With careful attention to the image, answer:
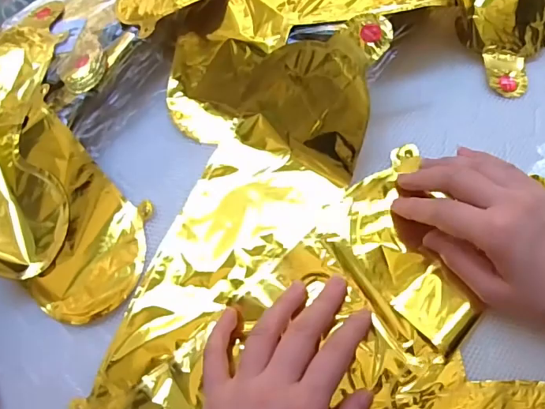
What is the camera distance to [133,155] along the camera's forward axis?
40.9 cm

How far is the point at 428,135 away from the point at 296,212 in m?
0.120

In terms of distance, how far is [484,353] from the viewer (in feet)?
0.972

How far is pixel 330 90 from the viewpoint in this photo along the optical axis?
0.347m

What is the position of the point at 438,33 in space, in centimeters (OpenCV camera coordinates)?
(13.8, -16.2, 40.7)

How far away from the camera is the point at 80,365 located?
346 mm

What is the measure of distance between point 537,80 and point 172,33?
320mm

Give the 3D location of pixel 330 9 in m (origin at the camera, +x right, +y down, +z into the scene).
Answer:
(0.037, -0.156, 0.362)

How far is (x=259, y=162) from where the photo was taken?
14.91 inches

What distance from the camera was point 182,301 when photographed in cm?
35.0

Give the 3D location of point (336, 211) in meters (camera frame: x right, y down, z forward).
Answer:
(0.046, 0.005, 0.351)

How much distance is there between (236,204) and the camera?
369 millimetres

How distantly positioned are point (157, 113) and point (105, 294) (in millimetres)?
156

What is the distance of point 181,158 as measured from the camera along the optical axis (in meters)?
0.397

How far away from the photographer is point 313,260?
339mm
